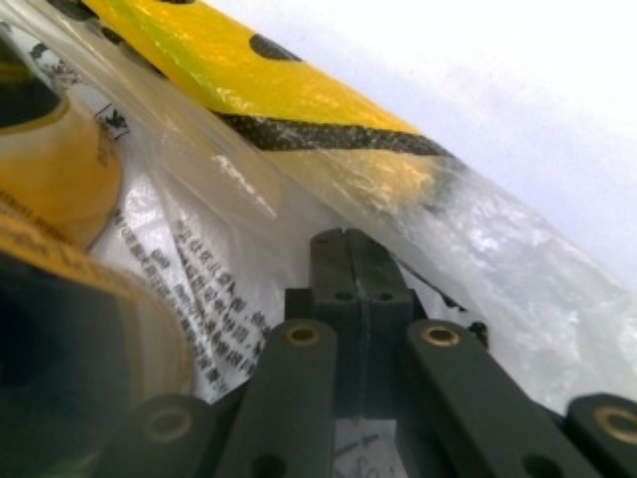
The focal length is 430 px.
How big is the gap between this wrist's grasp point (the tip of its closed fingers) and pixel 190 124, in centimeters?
5.4

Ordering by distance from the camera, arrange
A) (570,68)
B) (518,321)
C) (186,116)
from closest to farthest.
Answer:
(518,321)
(186,116)
(570,68)

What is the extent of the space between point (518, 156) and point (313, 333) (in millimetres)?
89

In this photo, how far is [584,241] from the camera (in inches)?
4.37

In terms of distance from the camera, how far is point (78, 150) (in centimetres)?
10.9

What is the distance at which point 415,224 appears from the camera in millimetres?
97

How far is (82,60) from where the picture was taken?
124 mm

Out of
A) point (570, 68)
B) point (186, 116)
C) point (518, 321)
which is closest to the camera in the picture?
point (518, 321)

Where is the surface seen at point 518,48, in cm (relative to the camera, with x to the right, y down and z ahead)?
(6.5, -6.2, 14.2)

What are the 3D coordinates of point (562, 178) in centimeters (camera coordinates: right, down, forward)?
(6.8, -1.7, 12.3)

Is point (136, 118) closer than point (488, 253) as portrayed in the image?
No

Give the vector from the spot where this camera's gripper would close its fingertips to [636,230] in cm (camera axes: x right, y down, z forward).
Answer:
(7.8, -0.9, 0.4)

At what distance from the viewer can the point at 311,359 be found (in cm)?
6.6

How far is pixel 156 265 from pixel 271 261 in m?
0.028

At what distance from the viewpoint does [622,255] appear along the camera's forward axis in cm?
11.4

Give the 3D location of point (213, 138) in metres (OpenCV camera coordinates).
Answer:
(-0.028, -0.027, 0.113)

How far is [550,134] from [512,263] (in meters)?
0.057

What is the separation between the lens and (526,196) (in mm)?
119

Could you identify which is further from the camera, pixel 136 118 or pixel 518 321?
pixel 136 118

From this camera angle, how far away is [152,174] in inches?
4.60

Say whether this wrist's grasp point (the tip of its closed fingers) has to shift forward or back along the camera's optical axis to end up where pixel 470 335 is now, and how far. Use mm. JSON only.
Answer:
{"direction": "back", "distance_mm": 40}

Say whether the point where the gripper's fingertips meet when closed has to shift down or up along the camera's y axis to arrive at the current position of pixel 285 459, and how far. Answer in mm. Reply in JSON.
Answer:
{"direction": "down", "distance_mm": 18}

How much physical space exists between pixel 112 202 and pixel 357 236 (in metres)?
0.062

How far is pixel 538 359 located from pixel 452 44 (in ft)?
0.341

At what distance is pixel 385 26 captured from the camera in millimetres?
149

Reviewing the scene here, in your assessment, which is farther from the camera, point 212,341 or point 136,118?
point 136,118
